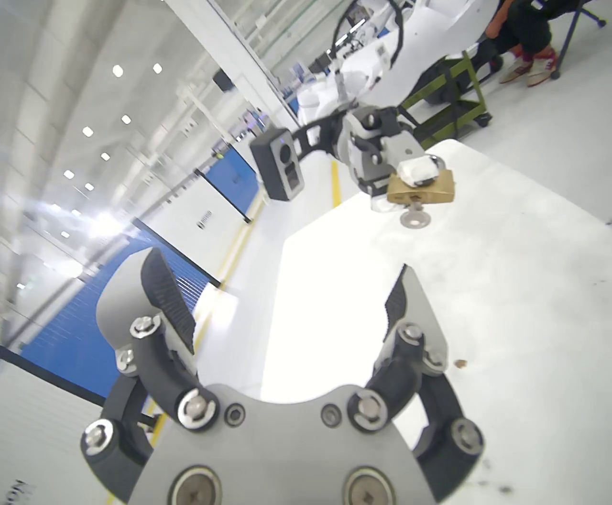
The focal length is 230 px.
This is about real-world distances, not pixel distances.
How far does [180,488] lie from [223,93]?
6200 mm

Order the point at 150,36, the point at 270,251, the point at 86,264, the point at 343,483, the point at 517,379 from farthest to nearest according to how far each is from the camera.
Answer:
the point at 150,36
the point at 270,251
the point at 86,264
the point at 517,379
the point at 343,483

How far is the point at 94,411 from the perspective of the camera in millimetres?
1430

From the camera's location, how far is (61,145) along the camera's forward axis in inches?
152.43

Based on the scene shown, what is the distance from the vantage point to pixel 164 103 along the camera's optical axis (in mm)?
4639

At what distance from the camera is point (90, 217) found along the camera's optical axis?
4.147 m

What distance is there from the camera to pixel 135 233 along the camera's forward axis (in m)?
2.223

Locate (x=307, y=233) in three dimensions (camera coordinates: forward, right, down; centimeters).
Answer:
(78.5, 6.1, -7.5)

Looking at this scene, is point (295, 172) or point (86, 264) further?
point (86, 264)

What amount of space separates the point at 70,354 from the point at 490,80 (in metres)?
3.969

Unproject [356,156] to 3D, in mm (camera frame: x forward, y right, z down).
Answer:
(220, 66, -96)

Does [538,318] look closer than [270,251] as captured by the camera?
Yes

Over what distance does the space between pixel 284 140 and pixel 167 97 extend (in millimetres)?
5992

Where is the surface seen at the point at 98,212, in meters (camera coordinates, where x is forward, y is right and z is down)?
(4.207, -3.649, -0.814)

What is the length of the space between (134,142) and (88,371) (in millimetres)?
4827

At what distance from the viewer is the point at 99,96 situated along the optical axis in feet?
13.041

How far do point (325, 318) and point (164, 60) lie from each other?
583.5cm

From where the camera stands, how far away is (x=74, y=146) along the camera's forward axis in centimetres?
403.3

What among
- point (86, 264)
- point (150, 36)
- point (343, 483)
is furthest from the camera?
point (150, 36)

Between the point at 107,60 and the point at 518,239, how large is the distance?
19.565 feet

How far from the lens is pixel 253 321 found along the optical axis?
5.904 ft

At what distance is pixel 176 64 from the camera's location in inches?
167.84

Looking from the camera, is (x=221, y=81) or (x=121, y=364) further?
(x=221, y=81)
